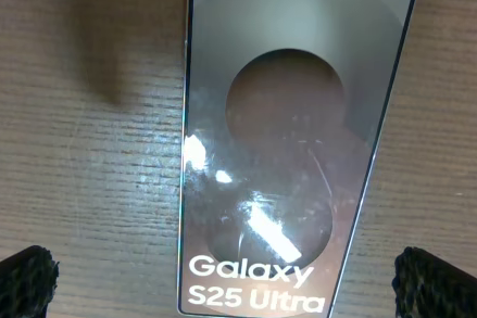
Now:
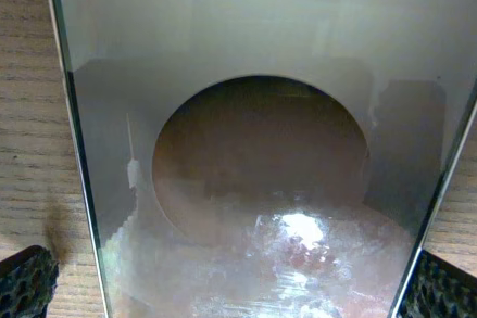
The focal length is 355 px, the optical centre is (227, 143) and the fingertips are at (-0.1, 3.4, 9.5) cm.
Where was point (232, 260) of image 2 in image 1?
[264, 165]
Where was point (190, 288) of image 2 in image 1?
[238, 185]
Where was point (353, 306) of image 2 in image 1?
[337, 198]
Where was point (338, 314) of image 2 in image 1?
[327, 205]
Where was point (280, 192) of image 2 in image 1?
[295, 117]
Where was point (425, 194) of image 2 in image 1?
[375, 119]
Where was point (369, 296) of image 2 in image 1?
[347, 190]
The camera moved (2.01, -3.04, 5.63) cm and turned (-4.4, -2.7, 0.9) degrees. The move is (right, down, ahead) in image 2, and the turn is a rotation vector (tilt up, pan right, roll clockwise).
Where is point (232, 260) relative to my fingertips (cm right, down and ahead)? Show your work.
Match in image 1: (264, 165)
Lens distortion: small
Without the rotation = (264, 165) rotated by (4.4, 2.7, -0.9) degrees = (281, 137)
Disparity in y = 137 - 260 = -123 px
Pixels from centre = 137 - 143 = -6 px
Depth = (focal length * move down - pixels from centre * move ahead) / disparity = (355 * (-3.04) - (-6) * 5.63) / (-123) = (-1079.2 - (-33.78)) / (-123) = -1045.42 / (-123) = 8.5 cm
Right of the camera = (x - centre x) * depth / focal length = (232 - 227) * 8.5 / 355 = 0.1 cm
Down from the camera = (y - centre y) * depth / focal length = (260 - 143) * 8.5 / 355 = 2.8 cm
Offset = (right, down, depth) - fingertips = (0.1, 2.8, 8.5) - (-0.1, 3.4, 9.5) = (0.2, -0.6, -1.0) cm
Would closing now pinch that exact spot? yes
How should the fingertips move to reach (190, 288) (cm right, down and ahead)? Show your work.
Match in image 1: (238, 185)
Lens distortion: small
Without the rotation = (238, 185) rotated by (4.4, 2.7, -0.9) degrees = (255, 157)
Disparity in y = 157 - 288 = -131 px
Pixels from centre = 157 - 143 = 14 px
Depth = (focal length * move down - pixels from centre * move ahead) / disparity = (355 * (-3.04) - 14 * 5.63) / (-131) = (-1079.2 - 78.82) / (-131) = -1158.02 / (-131) = 8.8 cm
Right of the camera = (x - centre x) * depth / focal length = (190 - 227) * 8.8 / 355 = -0.9 cm
Down from the camera = (y - centre y) * depth / focal length = (288 - 143) * 8.8 / 355 = 3.6 cm
Offset = (right, down, depth) - fingertips = (-0.9, 3.6, 8.8) - (-0.1, 3.4, 9.5) = (-0.8, 0.2, -0.7) cm
Would closing now pinch that exact spot? yes
